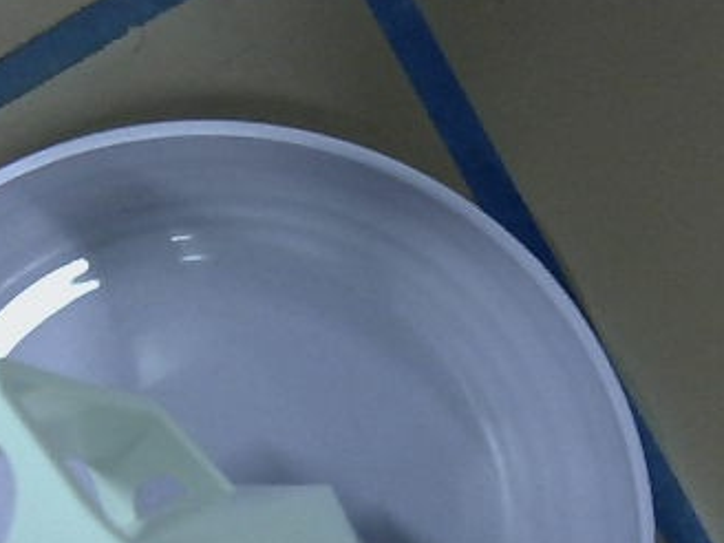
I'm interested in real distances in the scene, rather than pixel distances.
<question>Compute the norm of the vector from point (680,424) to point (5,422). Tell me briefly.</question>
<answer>That's roughly 16.3 cm.</answer>
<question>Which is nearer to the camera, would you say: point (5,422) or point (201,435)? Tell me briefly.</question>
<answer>Point (5,422) is nearer the lens.</answer>
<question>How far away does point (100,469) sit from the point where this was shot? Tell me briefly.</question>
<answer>Its depth is about 21.2 cm.</answer>
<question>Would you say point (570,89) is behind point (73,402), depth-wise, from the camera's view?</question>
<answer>yes</answer>
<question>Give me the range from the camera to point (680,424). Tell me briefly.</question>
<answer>25.3 cm, roughly.</answer>
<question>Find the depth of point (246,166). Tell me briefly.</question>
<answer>I'd estimate 22.9 cm.</answer>
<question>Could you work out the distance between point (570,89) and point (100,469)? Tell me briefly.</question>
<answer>Around 13.9 cm.</answer>
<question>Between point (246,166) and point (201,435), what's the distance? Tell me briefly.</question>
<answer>My estimate is 6.6 cm.</answer>
